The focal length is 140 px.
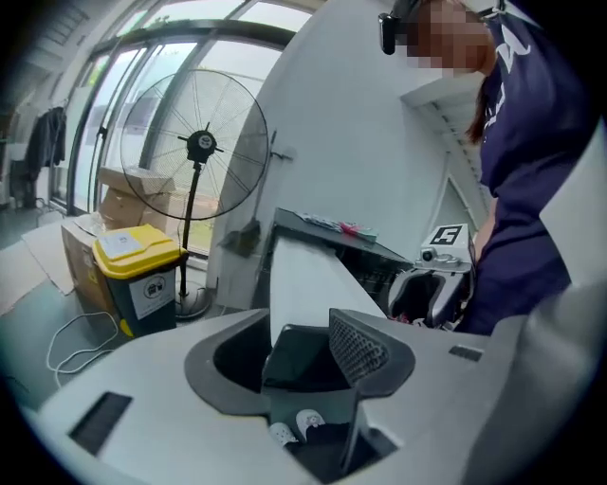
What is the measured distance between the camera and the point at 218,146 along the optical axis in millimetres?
652

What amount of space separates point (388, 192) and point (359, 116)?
785 millimetres

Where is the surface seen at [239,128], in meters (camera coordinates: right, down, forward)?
(-0.440, -0.780, 0.802)

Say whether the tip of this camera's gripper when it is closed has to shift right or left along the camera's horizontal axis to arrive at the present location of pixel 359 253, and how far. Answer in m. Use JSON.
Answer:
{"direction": "right", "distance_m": 0.168}

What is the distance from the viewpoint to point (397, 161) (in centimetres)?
123.3

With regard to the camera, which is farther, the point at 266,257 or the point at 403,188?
the point at 403,188

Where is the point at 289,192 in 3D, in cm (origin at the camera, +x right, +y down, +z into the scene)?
(-9.9, -36.1, 106.3)

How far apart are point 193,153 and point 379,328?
93.7cm

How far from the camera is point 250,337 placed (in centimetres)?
8.4

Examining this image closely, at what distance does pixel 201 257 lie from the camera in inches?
51.14

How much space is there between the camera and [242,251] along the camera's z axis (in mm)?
855

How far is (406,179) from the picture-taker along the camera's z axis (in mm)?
1332

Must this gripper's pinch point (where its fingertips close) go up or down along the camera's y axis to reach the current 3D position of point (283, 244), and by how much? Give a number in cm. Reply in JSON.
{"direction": "up", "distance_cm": 4.1}

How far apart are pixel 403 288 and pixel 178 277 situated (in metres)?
1.431

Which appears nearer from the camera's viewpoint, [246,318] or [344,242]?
[246,318]

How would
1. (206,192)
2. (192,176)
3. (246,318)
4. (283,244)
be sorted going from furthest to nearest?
(206,192) > (192,176) > (283,244) > (246,318)

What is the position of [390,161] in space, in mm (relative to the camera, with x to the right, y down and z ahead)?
(883, -793, 1210)

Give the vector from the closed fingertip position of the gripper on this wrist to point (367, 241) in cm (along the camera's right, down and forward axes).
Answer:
(31.7, -4.7, 57.3)

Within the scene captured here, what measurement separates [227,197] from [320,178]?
71.5cm

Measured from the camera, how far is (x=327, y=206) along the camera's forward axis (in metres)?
1.181

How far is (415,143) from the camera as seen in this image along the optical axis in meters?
1.221

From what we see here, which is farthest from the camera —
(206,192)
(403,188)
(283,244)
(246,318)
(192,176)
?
(403,188)

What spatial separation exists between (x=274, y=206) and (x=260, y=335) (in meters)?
1.034

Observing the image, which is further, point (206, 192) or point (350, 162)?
point (350, 162)

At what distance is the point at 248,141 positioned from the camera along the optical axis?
84.6 cm

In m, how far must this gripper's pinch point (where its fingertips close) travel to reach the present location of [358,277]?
0.387

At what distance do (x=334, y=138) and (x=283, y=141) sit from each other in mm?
423
